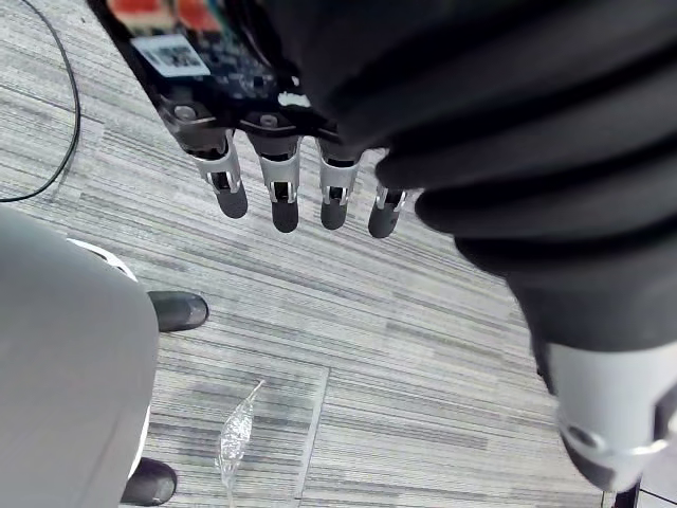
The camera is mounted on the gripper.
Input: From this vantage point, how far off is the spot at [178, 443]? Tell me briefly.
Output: 54 cm or so.
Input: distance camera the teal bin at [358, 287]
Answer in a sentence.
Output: I can't answer that: there isn't a teal bin in the photo.
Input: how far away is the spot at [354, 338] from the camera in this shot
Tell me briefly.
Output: Roughly 66 cm.
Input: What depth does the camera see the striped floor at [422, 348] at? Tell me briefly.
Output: Roughly 72 cm from the viewpoint.
